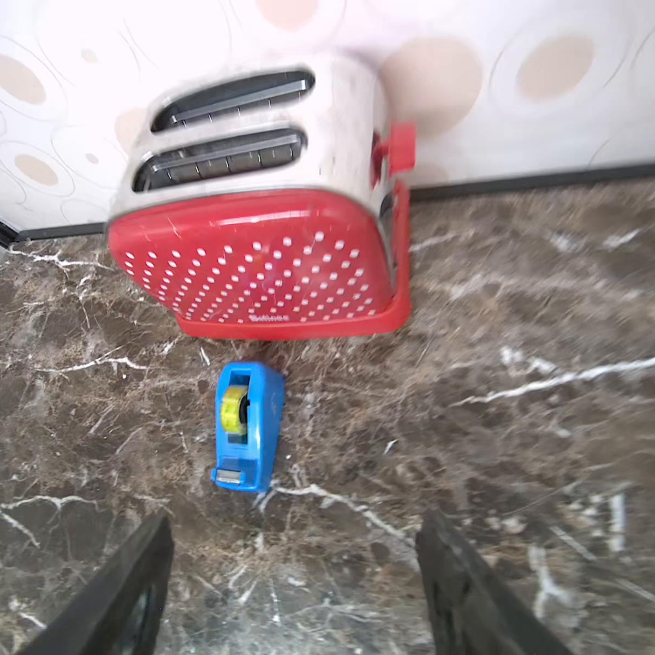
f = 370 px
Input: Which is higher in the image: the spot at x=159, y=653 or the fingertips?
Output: The fingertips are higher in the image.
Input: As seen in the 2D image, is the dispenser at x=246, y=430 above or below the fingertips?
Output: In the 2D image, the dispenser at x=246, y=430 is above the fingertips.
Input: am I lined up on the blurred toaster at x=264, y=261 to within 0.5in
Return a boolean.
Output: false
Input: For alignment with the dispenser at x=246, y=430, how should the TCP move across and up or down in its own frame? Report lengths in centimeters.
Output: It's 4.9cm left and 15.8cm down.
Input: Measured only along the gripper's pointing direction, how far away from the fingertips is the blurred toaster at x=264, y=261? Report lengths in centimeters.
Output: Roughly 21.6cm.
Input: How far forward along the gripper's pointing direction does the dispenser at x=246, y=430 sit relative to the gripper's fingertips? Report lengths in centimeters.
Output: 21.5cm from the fingertips.
